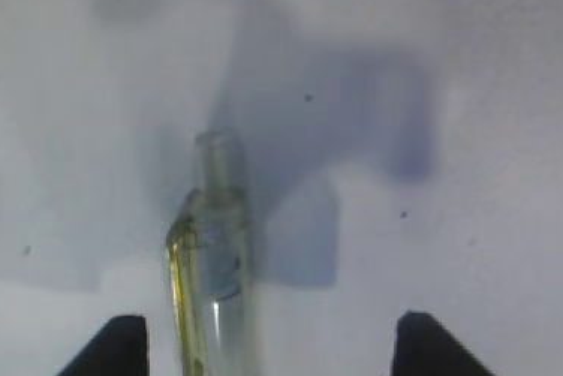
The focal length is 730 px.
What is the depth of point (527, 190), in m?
0.139
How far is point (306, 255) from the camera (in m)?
0.143
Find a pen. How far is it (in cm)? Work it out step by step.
Location: (222, 349)
Opposite edges: (177, 347), (255, 342)
Span in the image = sqrt((255 - 177)^2 + (347 - 342)^2) = 78 px
Real span ≈ 1.5 cm
Distance = focal length * real span / span in the image = 730 * 1.5 / 78 = 14.0 cm
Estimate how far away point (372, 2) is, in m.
0.127
